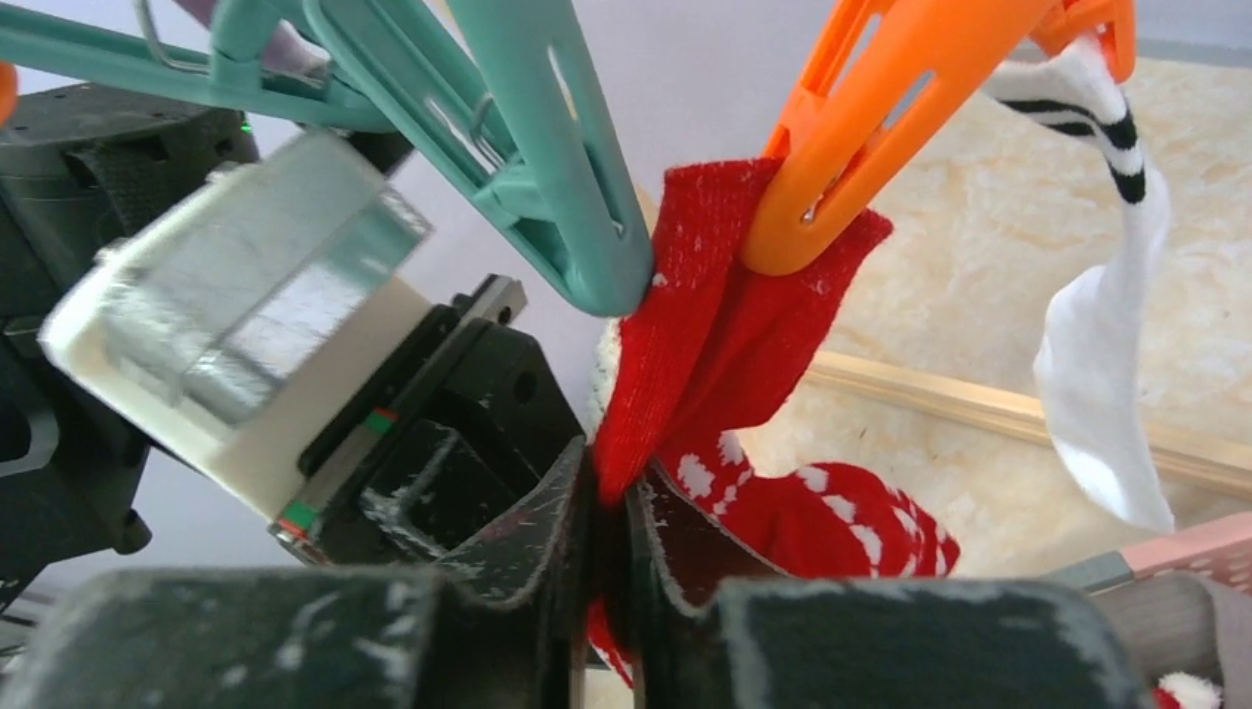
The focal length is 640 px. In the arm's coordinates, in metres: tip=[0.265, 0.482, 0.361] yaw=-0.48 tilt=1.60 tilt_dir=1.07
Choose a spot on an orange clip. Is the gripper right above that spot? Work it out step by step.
Orange clip: pixel (871, 135)
Spot straight below the gripper: (609, 446)
Error right in the picture ≈ 0.076 m
Error up in the picture ≈ 0.012 m
Picture right, in the arm's axes = (cos(yaw), sin(yaw)) = (cos(-0.48), sin(-0.48)) = (0.887, -0.462)
Picture up, in the arm's axes = (-sin(yaw), cos(yaw)) = (0.462, 0.887)
Move = error right · picture right + error up · picture up = 0.076 · (0.887, -0.462) + 0.012 · (0.462, 0.887) = (0.073, -0.024) m
Goal = tip + move = (0.265, 0.482) + (0.073, -0.024) = (0.338, 0.458) m
Distance to move = √(0.073² + (-0.024)²) = 0.077 m
Lined up (within 0.02 m)? 0.077 ≥ 0.02, so no
